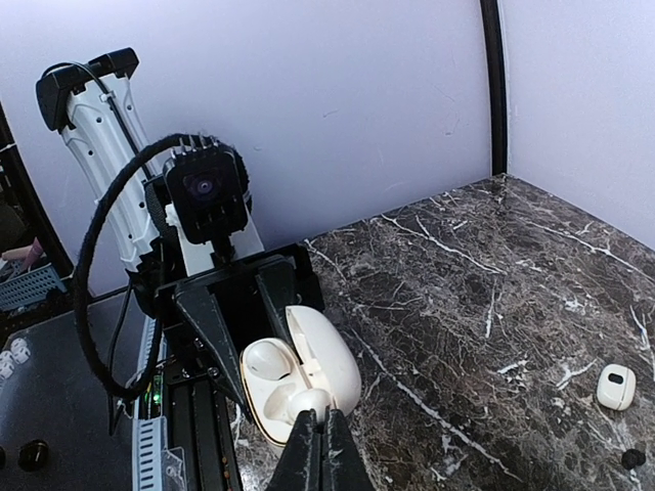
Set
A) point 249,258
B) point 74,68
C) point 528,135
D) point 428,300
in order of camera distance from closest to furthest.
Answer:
point 249,258, point 74,68, point 428,300, point 528,135

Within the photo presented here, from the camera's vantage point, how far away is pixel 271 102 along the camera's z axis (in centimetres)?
59.4

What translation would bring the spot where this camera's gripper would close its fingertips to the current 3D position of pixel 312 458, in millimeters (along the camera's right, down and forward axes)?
(-1, -5, -26)

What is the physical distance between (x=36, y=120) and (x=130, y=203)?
40.1 centimetres

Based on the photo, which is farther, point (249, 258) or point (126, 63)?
point (126, 63)

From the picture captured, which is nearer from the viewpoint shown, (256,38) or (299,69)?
(256,38)

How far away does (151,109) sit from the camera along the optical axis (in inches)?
20.89

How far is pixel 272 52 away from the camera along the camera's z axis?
0.553 m

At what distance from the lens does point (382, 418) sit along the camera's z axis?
329mm

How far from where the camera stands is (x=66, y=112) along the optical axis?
280mm

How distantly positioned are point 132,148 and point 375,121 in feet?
1.644

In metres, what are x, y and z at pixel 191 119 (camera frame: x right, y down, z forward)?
(-0.220, -0.223, 0.561)

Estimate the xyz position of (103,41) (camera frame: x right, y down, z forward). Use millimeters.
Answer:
(-361, -346, 447)

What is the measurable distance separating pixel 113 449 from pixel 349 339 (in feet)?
1.105

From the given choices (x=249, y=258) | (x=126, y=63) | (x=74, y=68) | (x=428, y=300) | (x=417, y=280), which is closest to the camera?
(x=249, y=258)

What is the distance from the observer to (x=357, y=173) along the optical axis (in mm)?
708

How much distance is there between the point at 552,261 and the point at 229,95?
23.75 inches

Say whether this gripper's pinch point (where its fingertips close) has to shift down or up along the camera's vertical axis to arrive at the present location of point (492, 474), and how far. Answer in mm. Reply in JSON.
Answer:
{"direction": "down", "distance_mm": 156}

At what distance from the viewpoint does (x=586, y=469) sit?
0.700 feet

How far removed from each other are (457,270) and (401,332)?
0.149 m

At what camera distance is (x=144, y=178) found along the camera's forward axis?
0.983 ft

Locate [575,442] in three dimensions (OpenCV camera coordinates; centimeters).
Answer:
(25.1, 19.1, 24.0)

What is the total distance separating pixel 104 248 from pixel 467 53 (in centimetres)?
87.3

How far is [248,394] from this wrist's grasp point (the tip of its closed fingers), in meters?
0.040

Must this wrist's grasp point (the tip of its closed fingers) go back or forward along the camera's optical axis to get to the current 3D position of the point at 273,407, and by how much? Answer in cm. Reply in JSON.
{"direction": "forward", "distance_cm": 2.3}

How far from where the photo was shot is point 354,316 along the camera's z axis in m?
0.470
